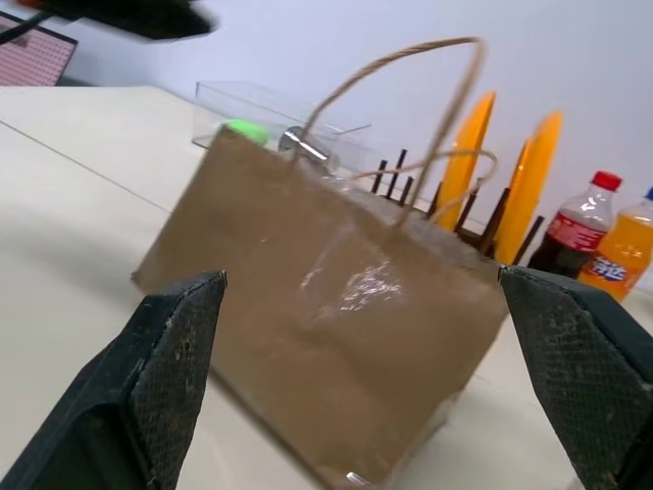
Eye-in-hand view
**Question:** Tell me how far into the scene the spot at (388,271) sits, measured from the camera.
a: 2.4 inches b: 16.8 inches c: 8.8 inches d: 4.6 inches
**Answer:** c

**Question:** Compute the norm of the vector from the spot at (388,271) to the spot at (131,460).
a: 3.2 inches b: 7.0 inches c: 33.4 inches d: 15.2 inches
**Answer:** b

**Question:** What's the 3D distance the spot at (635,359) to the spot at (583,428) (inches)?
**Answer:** 0.7 inches

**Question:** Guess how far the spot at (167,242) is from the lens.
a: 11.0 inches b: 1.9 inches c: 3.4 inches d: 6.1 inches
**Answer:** a

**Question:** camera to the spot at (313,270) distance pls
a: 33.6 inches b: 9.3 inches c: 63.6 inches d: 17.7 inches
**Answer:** b

